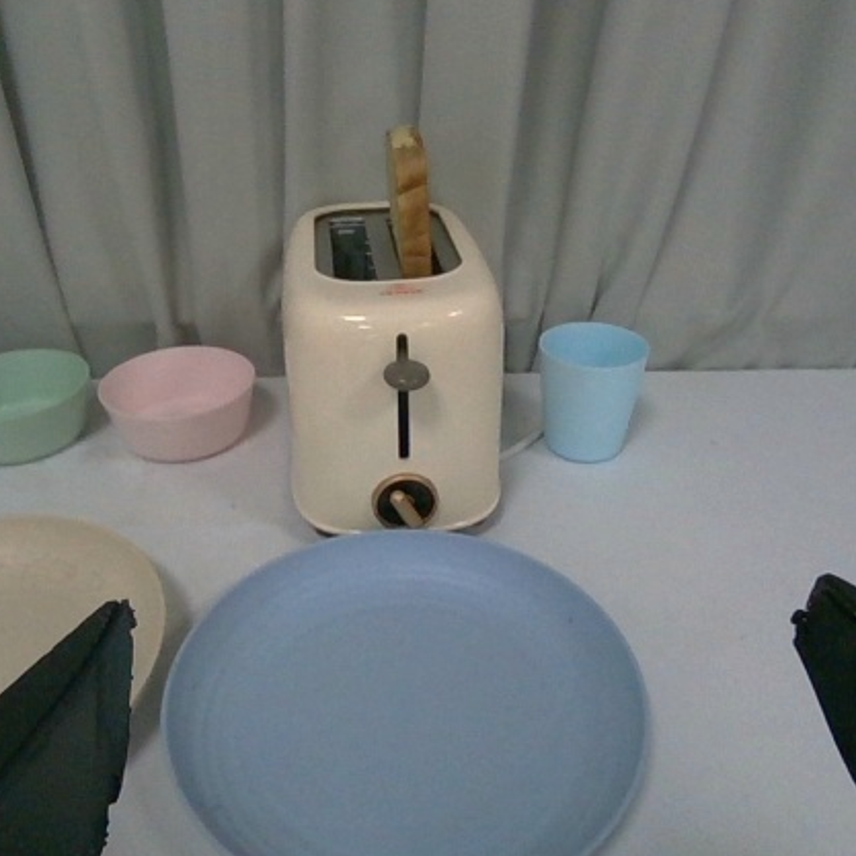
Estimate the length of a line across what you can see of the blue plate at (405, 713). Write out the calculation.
Real size ≈ 22.1 cm
Opposite edges: (163, 718), (647, 718)
Size in the image = 647 - 163 = 484 px
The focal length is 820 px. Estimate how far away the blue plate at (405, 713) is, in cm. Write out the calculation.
Distance = focal length × real size / size in the image = 820 × 22.1 / 484 = 37.4 cm
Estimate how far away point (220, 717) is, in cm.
39.0
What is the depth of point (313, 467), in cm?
49.1
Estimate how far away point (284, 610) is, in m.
0.448
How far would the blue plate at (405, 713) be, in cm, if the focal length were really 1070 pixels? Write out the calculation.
Distance = focal length × real size / size in the image = 1070 × 22.1 / 484 = 48.9 cm
